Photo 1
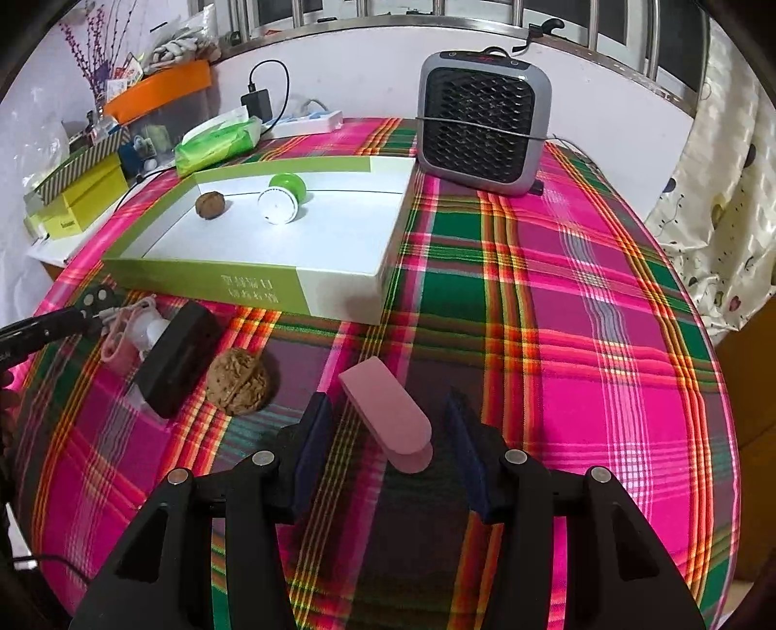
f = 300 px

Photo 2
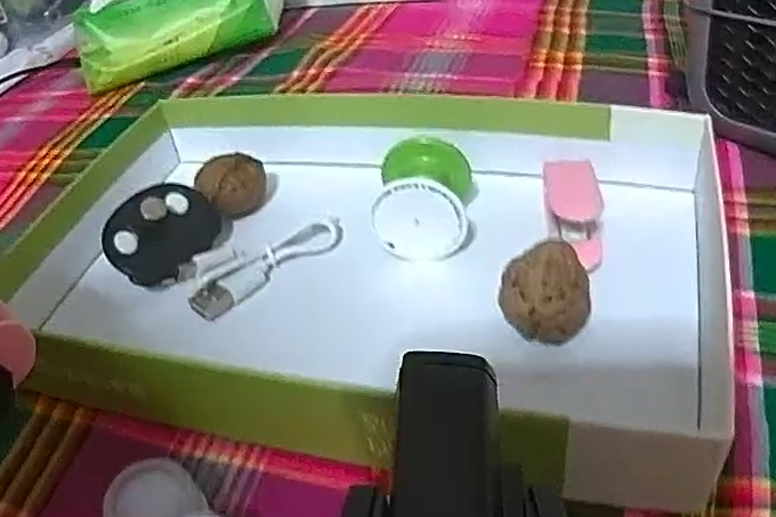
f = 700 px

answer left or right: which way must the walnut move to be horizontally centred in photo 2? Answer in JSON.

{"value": "left"}

